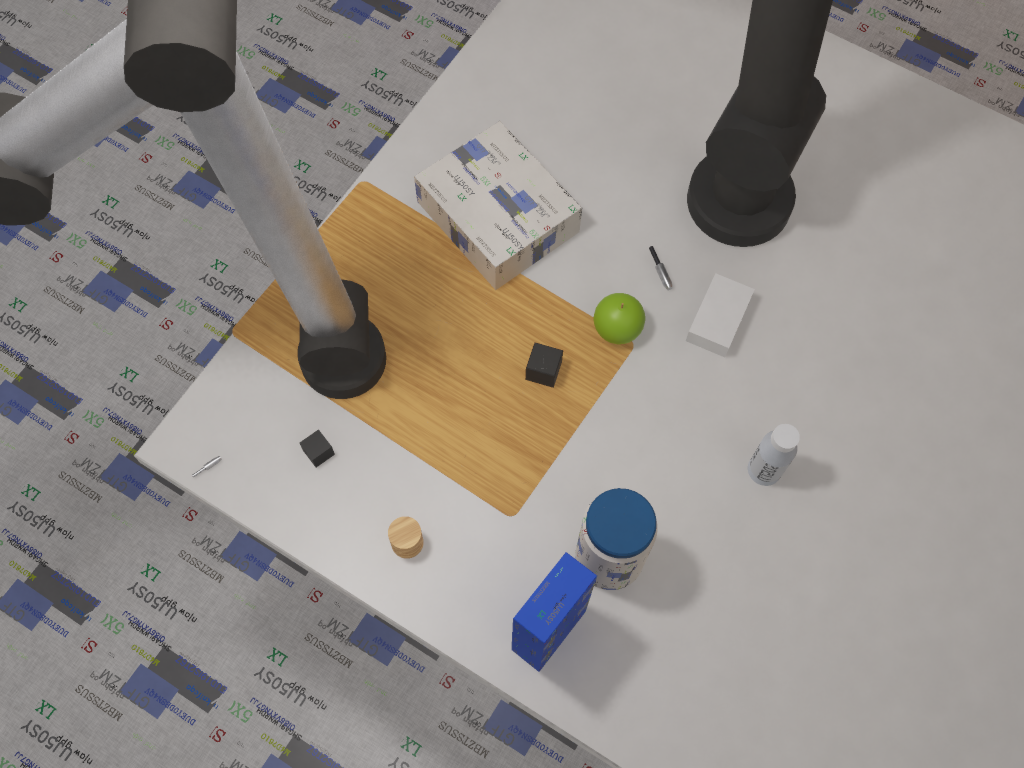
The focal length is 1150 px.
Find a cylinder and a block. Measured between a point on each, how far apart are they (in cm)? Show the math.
Cylinder: at (405, 537), depth: about 132.3 cm
Block: at (544, 365), depth: about 141.8 cm
Gap across the image: about 25.8 cm
Depth gap = 141.8 - 132.3 = 9.5 cm
Distance = sqrt(gap across the image^2 + depth gap^2) = sqrt(25.8^2 + 9.5^2) = 27.5 cm
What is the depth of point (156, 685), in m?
2.183
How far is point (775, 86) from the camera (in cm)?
127.3
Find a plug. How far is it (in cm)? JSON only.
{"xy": [661, 270], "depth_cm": 150.2}
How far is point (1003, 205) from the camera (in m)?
1.561
